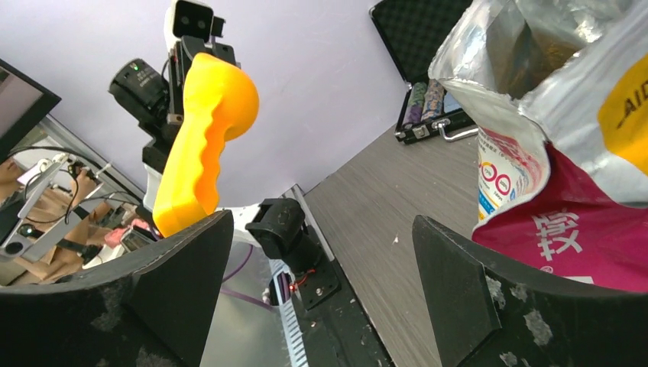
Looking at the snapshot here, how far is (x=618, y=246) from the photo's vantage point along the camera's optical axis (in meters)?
0.184

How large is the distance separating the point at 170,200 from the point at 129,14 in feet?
2.250

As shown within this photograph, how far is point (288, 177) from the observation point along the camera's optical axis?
874 mm

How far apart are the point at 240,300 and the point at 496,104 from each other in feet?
2.034

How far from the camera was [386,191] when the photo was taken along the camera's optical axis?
640 millimetres

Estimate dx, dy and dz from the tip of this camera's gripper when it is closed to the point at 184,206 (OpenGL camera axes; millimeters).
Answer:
(-55, 8, 15)

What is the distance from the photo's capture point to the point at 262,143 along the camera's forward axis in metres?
0.815

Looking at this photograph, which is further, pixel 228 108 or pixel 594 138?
pixel 228 108

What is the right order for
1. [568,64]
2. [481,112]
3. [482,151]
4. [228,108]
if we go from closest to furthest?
1. [568,64]
2. [481,112]
3. [228,108]
4. [482,151]

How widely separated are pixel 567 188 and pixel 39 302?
7.88 inches

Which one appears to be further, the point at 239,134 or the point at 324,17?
the point at 324,17

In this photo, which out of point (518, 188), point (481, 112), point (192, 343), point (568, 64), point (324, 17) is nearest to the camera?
point (192, 343)

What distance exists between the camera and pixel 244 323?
1.966 ft

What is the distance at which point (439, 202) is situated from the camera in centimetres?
53.8

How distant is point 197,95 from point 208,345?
21.88 inches

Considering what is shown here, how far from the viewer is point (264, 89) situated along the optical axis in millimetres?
765

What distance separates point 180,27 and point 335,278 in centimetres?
41.1

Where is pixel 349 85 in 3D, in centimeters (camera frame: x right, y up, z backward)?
(5.8, 24.6, -81.7)

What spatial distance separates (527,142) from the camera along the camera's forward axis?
6.35 inches

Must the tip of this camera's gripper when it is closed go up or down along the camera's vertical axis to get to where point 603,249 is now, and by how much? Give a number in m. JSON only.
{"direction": "down", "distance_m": 0.021}

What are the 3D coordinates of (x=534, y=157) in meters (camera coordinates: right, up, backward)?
(0.104, 0.014, -0.164)

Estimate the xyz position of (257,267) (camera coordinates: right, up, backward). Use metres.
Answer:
(-0.148, -0.177, -0.710)

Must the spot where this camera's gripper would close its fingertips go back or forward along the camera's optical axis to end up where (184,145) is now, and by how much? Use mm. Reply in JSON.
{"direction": "forward", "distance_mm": 22}

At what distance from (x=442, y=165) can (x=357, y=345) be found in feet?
1.119

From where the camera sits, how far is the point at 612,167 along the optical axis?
0.473ft

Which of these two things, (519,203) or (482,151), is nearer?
(519,203)

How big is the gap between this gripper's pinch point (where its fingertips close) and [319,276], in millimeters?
437
